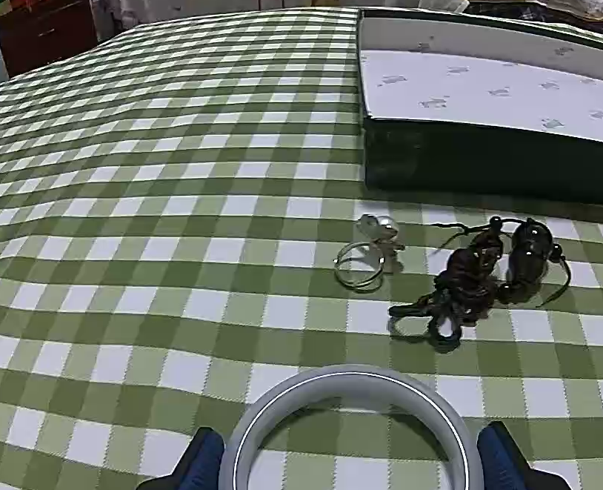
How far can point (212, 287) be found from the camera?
0.539 ft

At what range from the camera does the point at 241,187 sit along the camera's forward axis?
0.210 meters

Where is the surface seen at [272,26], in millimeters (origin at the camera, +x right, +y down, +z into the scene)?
(-33, -219, 417)

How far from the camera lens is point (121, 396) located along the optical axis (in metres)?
0.132

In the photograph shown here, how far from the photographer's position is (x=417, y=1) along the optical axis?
570mm

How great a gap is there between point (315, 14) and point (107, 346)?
16.26 inches

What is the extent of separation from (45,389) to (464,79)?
309 millimetres

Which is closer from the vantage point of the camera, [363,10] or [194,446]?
[194,446]

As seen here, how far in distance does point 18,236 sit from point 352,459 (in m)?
0.194

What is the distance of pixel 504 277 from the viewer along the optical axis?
0.158 m

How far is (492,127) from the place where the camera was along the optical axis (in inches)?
6.67

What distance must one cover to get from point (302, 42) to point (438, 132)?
0.798 feet

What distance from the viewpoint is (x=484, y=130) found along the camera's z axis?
170 mm

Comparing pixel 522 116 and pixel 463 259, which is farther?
pixel 522 116

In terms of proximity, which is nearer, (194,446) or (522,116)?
(194,446)

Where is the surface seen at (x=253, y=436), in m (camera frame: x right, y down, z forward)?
(-0.014, 0.051, 0.115)

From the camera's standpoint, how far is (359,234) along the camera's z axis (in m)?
0.180

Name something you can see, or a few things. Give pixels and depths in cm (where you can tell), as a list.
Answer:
- black corded pendant (495,268): 16.2 cm
- ring (361,272)
- pale grey-white bangle (347,381)
